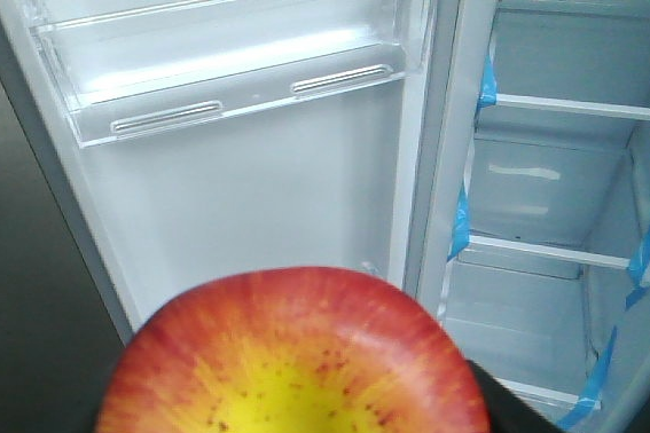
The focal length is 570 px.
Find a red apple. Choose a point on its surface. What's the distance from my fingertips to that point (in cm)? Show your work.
Where the fingertips would meet: pixel (299, 396), depth ≈ 12.0 cm
Red apple: pixel (290, 425), depth ≈ 9.1 cm
Forward = object depth - fingertip depth = 9.1 - 12.0 = -2.9 cm
Right of the fingertips ≈ -0.1 cm
Down from the fingertips ≈ -0.3 cm
Straight-line distance = √(forward² + right² + down²) = √((-2.9)² + (-0.1)² + (-0.3)²) = 2.9 cm
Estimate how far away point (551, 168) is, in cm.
109.9
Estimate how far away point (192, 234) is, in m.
0.55
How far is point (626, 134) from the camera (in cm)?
101.8
